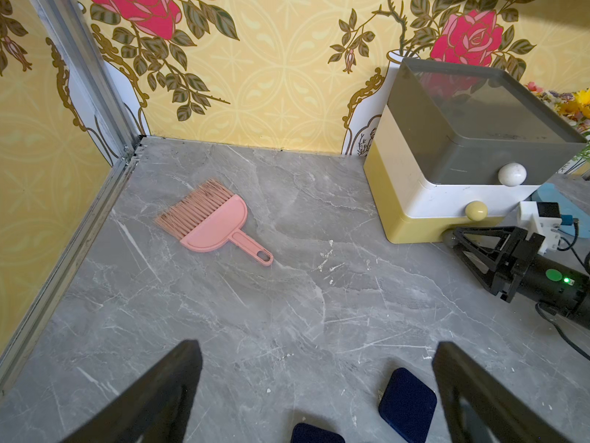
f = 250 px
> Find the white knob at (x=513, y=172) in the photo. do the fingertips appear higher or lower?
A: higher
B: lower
B
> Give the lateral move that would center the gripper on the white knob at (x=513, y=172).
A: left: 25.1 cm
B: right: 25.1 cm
B
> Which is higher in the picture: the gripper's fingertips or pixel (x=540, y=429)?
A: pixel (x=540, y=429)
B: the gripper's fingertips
B
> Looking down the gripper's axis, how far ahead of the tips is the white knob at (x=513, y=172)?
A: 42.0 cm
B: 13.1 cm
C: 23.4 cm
C
